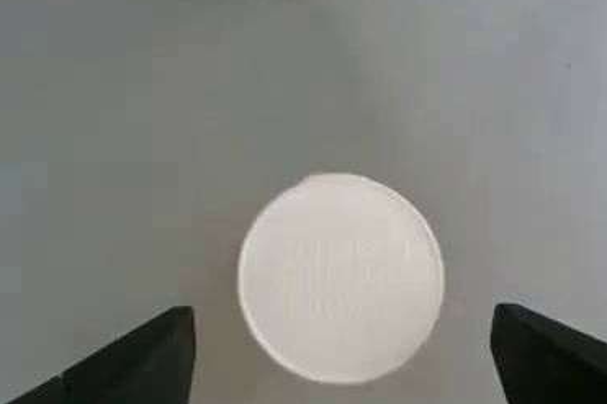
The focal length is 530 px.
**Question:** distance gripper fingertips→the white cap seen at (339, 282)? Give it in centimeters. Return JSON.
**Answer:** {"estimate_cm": 1.3}

